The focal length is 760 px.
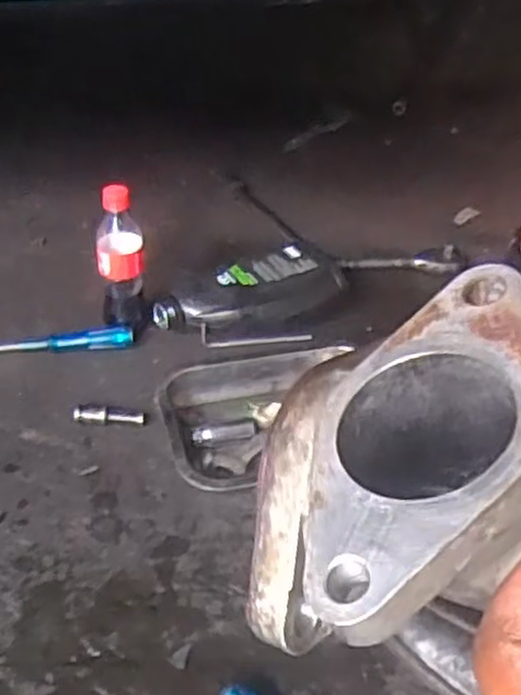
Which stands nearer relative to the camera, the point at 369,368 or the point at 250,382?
the point at 369,368

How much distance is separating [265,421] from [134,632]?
0.26m

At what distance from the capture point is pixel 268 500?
0.621ft

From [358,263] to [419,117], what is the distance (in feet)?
1.68

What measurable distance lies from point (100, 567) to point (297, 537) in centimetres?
54.9

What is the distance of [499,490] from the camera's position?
15.2cm

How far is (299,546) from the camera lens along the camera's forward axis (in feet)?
0.60

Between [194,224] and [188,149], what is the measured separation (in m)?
0.42

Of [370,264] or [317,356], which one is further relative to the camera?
[370,264]

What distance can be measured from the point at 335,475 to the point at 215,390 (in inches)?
26.89

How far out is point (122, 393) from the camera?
0.87m

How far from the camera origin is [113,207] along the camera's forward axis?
849 mm

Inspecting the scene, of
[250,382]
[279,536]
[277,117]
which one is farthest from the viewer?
[277,117]

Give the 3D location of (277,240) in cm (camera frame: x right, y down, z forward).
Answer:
(2.4, -16.5, 117.1)

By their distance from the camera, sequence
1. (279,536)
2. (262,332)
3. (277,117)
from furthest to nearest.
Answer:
(277,117), (262,332), (279,536)

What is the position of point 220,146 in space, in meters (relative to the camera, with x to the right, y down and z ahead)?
(-0.082, -0.407, 1.523)

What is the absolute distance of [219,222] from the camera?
46.63 inches

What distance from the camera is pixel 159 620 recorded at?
654 mm

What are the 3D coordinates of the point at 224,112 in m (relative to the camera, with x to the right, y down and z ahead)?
(-0.070, -0.455, 1.459)

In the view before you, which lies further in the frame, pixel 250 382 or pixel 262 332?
pixel 262 332

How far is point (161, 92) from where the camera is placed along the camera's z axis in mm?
1453

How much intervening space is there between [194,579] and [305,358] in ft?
0.97

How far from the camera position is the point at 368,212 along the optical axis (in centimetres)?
124.4
